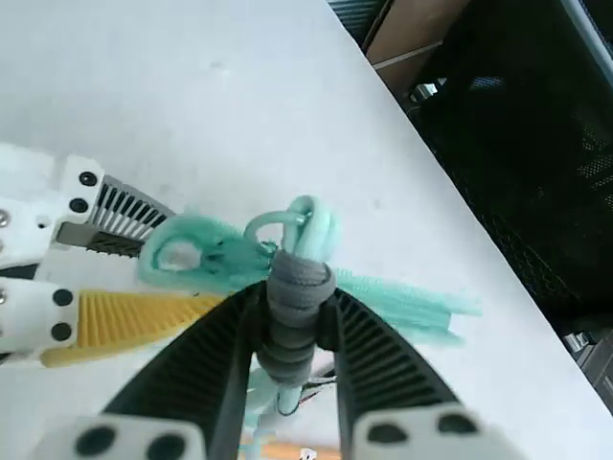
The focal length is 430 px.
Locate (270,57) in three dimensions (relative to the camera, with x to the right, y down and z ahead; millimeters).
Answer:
(-51, -196, 490)

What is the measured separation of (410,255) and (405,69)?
3.536ft

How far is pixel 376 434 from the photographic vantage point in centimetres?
7.5

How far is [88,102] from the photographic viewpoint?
0.377 meters

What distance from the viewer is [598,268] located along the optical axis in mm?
609

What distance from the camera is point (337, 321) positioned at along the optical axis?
0.118m

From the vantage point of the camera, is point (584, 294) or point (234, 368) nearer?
point (234, 368)

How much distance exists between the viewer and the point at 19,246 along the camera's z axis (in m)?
0.145

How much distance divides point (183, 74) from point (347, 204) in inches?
8.28

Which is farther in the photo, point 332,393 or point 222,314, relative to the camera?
point 332,393

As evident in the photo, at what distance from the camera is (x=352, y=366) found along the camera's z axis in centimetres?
9.9

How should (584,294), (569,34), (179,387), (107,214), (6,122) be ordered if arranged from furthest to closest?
(584,294), (569,34), (6,122), (107,214), (179,387)

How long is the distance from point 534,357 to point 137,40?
0.542 metres

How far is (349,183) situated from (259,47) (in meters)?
0.185

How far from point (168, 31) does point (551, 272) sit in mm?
622

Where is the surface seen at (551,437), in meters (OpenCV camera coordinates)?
(0.256, 0.225, 0.470)

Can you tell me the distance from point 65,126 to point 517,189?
58.2 cm

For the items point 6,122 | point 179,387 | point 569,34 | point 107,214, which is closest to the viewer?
point 179,387

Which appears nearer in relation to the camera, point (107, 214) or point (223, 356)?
point (223, 356)

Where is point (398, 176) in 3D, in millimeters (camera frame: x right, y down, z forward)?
(98, -63, 506)

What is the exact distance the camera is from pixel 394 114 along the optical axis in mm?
544

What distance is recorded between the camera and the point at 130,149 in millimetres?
377

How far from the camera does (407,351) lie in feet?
0.339
